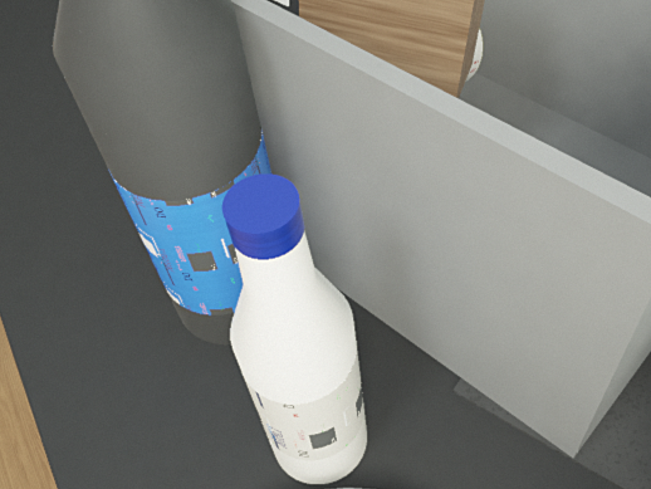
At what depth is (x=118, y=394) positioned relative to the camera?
0.498m

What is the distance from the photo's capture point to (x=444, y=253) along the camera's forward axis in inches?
15.38

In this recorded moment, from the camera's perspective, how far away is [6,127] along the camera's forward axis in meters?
0.671

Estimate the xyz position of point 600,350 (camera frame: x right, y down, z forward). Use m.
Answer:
(0.131, 0.051, 0.346)

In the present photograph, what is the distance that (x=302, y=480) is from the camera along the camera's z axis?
1.472 ft

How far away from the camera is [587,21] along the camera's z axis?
532 millimetres

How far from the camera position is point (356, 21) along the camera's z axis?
400mm

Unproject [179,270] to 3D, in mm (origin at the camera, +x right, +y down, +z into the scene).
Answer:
(-88, 16, 446)

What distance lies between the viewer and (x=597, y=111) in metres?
0.580

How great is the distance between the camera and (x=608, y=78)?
551mm

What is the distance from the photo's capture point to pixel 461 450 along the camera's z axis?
0.452 meters

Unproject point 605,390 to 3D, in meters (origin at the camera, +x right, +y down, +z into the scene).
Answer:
(0.141, 0.074, 0.366)
